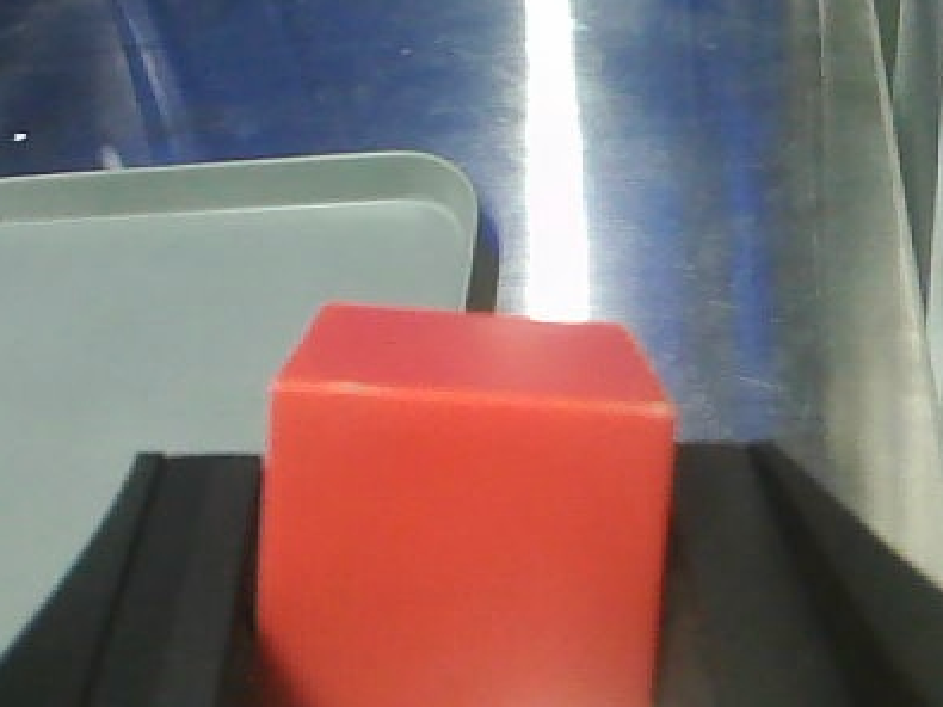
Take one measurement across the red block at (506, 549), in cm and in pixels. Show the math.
Physical size ≈ 3.3 cm
Opposite edges: (262, 531), (662, 562)
Size in the image = √((662 - 262)² + (562 - 531)²) = 401 px
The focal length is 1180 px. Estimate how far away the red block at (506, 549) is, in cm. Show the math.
Depth = focal length · physical size / size in the image = 1180 · 3.3 / 401 = 9.7 cm
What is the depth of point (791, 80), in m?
0.414
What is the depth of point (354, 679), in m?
0.099
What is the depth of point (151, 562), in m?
0.095
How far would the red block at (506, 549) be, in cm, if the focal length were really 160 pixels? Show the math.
Depth = focal length · physical size / size in the image = 160 · 3.3 / 401 = 1.3 cm
